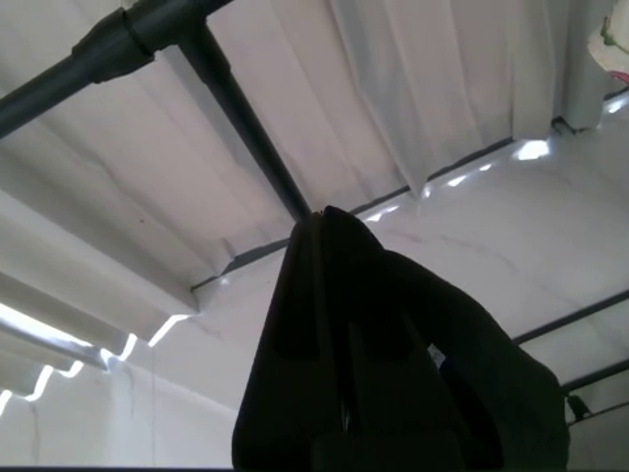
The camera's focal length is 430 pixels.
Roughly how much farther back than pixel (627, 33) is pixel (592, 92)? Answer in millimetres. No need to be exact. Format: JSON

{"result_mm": 671}

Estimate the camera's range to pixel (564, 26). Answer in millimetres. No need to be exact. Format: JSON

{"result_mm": 1157}

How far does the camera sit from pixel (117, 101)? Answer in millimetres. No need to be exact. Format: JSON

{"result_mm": 990}

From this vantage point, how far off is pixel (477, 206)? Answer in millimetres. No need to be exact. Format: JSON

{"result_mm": 1383}

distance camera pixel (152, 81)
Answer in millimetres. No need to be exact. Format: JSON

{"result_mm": 961}

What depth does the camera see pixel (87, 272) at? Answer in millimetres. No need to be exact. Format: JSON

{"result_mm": 1262}

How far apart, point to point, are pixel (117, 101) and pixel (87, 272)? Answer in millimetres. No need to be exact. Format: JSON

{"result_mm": 559}

